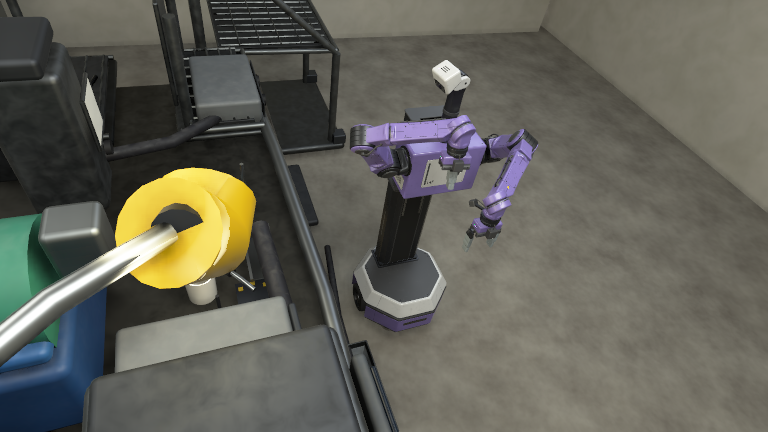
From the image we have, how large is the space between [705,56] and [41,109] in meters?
4.845

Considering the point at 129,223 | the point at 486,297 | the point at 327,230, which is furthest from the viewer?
the point at 327,230

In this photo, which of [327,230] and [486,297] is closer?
[486,297]

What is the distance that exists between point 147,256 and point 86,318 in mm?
665

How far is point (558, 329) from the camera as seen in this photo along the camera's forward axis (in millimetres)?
2794

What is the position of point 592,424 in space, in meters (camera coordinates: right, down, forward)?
(1.069, 1.069, 2.413)

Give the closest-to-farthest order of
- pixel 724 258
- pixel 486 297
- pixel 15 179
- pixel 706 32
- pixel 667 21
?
1. pixel 15 179
2. pixel 486 297
3. pixel 724 258
4. pixel 706 32
5. pixel 667 21

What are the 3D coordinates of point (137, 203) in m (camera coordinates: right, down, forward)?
(-0.488, -0.025, 0.932)

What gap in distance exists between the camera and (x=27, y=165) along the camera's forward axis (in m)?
1.618

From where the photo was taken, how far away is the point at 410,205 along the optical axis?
7.661 feet

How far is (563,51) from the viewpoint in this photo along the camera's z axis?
554.9 centimetres

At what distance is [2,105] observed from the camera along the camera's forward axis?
1.454m

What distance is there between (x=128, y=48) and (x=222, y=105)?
9.348 feet

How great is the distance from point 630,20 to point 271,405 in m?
5.273

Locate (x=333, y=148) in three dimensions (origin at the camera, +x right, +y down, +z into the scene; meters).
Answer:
(-0.393, -0.526, 3.665)

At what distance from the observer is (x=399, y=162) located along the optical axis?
1891mm

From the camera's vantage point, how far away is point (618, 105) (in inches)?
189.30

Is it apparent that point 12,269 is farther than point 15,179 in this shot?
No

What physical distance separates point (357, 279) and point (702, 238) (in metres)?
2.712

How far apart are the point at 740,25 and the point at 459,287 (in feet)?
10.783

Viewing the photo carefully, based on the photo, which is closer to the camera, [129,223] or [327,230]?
[129,223]

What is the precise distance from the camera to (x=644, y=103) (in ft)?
15.693

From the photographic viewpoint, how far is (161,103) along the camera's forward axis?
2413 millimetres
